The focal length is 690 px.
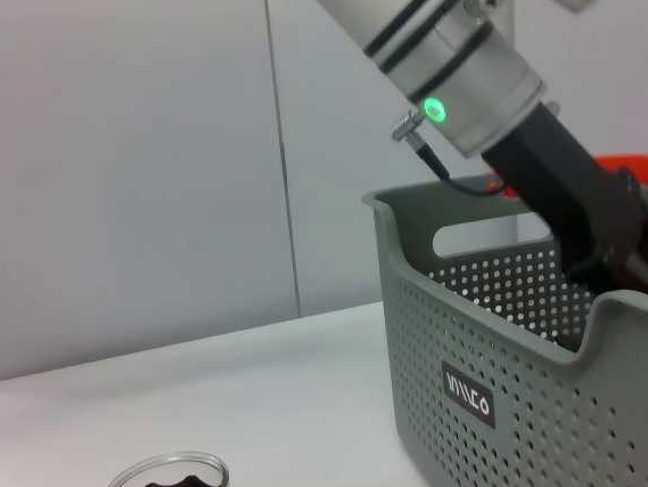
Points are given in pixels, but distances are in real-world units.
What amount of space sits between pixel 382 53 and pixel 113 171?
0.47 metres

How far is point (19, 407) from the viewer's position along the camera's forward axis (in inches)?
26.88

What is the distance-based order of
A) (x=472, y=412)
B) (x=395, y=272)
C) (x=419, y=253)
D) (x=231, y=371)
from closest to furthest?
1. (x=472, y=412)
2. (x=395, y=272)
3. (x=419, y=253)
4. (x=231, y=371)

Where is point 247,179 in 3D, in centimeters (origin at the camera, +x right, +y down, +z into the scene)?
(-9.2, -7.7, 83.2)

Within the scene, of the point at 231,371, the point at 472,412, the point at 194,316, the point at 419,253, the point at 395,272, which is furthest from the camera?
the point at 194,316

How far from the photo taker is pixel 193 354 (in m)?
0.77

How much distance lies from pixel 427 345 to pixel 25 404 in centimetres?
45.3

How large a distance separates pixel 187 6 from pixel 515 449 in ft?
1.98

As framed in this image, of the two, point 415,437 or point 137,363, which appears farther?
point 137,363

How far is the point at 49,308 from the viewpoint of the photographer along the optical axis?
0.79 m

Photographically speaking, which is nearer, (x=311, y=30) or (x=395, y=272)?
(x=395, y=272)

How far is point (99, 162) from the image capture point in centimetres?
77.3

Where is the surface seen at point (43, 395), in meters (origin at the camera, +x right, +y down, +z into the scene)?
(-0.284, 0.154, 0.705)

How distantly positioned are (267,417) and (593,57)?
493mm

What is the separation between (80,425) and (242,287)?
0.28 meters

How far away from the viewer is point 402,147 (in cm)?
88.4

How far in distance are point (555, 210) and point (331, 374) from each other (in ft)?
1.12

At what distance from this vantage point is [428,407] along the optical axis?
0.45 m

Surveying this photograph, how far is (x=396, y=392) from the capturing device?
1.706 ft

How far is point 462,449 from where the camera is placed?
16.05 inches

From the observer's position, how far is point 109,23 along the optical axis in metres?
0.74

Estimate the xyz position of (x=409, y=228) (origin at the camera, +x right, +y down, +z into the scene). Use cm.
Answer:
(6.8, -1.2, 55.2)

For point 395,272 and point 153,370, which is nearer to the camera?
point 395,272
